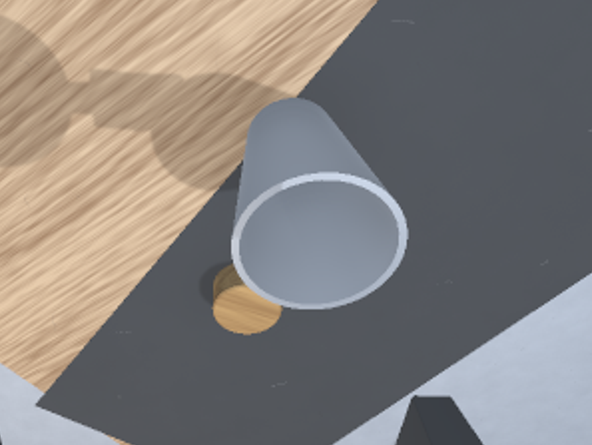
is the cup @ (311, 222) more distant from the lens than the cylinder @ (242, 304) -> no
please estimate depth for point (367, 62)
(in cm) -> 25.1 cm
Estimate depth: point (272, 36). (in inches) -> 9.3 in
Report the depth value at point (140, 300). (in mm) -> 326 mm
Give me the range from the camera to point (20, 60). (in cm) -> 22.3 cm
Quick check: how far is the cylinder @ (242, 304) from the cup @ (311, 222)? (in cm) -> 8.6 cm
